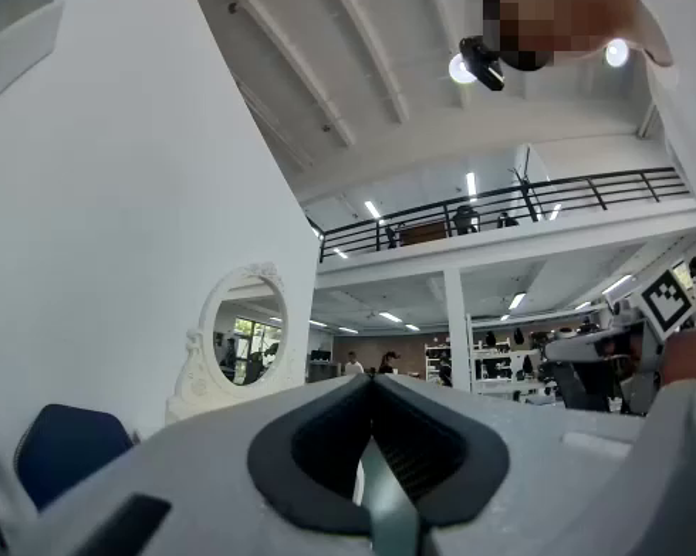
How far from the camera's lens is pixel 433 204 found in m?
3.532

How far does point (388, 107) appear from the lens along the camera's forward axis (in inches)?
153.87

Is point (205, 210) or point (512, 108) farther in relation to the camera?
point (512, 108)

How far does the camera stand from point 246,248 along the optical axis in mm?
1118

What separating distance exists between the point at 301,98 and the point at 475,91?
12.492ft

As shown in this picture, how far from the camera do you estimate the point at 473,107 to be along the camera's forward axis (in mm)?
3485

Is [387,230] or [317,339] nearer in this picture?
[387,230]

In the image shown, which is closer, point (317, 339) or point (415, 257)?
point (415, 257)

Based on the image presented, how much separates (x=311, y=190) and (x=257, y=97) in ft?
8.550

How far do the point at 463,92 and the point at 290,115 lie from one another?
3856 mm

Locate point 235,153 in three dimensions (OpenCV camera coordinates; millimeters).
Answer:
(-666, -710, 1074)

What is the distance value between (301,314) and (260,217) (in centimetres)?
68.0

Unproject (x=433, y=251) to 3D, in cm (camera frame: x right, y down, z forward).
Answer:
(125.4, -38.5, 296.6)

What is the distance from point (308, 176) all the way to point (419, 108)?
10.850 feet

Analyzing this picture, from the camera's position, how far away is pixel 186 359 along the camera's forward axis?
2.542ft

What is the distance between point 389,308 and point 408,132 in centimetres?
443.5

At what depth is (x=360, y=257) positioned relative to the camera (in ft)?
12.121

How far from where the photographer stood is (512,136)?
305.4cm

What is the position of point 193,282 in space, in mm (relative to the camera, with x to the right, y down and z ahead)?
(-681, 25, 853)

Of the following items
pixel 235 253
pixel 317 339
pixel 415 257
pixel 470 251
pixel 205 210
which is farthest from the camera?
pixel 317 339

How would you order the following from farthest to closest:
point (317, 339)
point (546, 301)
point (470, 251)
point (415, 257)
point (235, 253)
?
point (317, 339)
point (546, 301)
point (415, 257)
point (470, 251)
point (235, 253)

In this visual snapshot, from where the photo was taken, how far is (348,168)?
193.52 inches

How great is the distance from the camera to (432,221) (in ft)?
11.328
